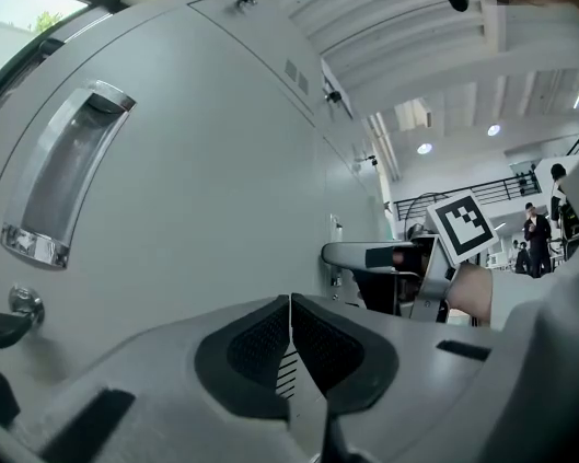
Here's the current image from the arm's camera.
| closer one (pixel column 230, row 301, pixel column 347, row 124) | pixel column 230, row 301 |
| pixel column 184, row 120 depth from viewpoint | 90mm |
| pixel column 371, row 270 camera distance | 168mm |
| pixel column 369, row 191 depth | 484mm |
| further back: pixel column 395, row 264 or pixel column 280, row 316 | pixel column 395, row 264 |
